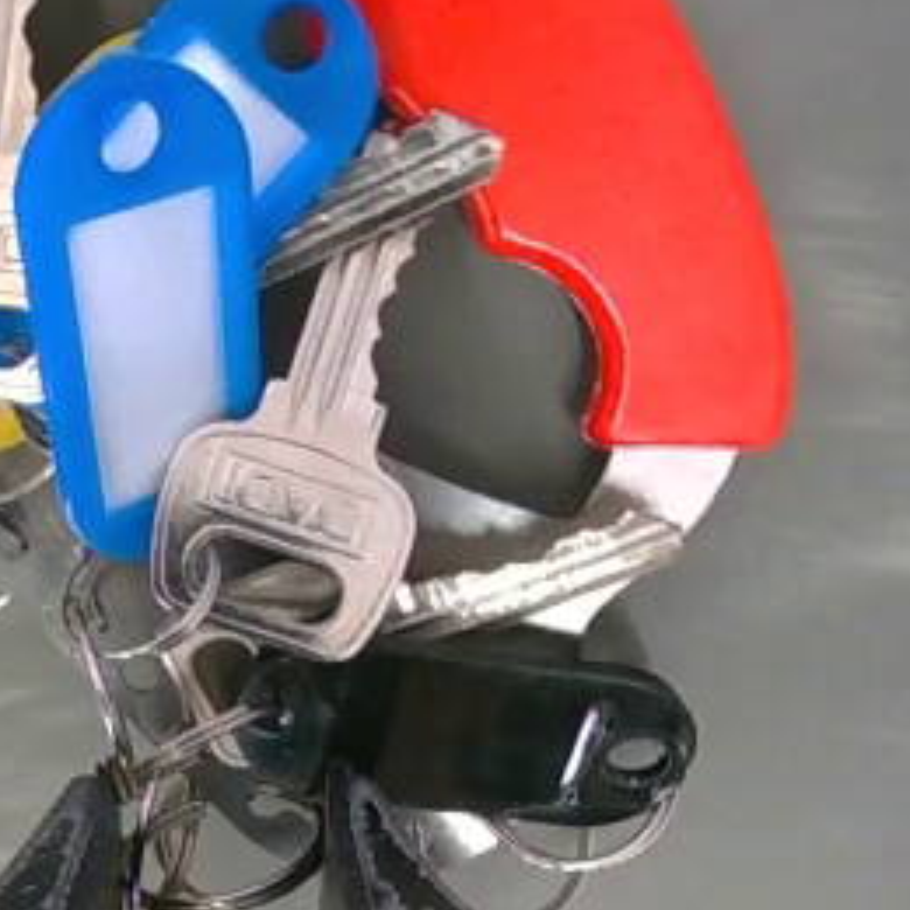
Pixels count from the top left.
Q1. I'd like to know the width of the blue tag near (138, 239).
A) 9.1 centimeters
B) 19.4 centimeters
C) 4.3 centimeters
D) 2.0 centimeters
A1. D

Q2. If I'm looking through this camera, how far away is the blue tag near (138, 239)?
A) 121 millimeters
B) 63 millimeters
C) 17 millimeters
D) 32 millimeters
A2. A

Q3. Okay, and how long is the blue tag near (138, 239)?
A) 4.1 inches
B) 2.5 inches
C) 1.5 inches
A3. C

